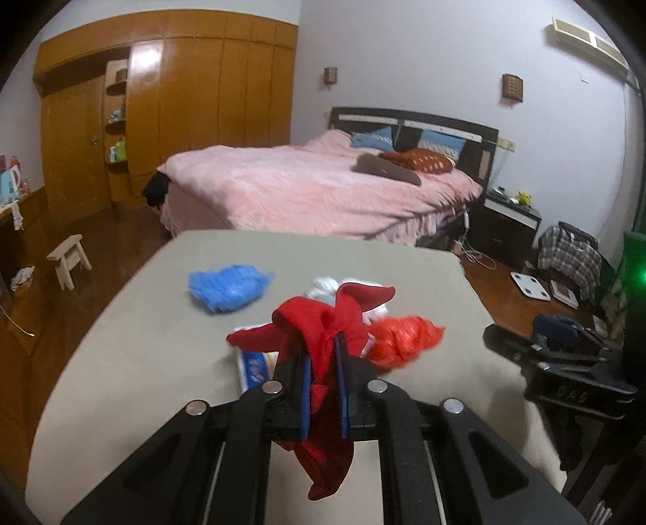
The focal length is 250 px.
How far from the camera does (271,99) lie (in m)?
2.733

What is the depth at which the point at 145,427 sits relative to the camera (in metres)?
0.143

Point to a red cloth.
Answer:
(323, 323)

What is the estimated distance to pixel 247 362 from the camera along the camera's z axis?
0.628 feet

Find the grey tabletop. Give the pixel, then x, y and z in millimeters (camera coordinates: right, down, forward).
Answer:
[121,364], at (-222, 98, 191)

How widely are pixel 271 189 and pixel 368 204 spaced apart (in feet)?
1.048

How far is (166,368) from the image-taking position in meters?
0.203

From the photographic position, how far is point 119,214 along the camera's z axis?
2.073 metres

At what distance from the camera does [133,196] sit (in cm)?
214.6

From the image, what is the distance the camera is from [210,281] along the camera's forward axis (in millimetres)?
271

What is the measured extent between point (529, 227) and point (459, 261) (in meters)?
1.501

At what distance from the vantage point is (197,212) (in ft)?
2.798

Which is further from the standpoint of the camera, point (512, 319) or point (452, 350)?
point (512, 319)

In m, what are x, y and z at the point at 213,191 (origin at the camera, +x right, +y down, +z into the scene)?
(-0.336, -0.257, 0.677)

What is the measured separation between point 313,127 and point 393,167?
2370 mm

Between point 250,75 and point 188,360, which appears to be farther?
point 250,75

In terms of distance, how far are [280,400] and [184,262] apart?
14.83 inches

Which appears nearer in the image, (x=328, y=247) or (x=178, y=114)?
(x=328, y=247)

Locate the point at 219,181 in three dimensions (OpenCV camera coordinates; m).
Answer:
(-0.319, -0.289, 0.677)
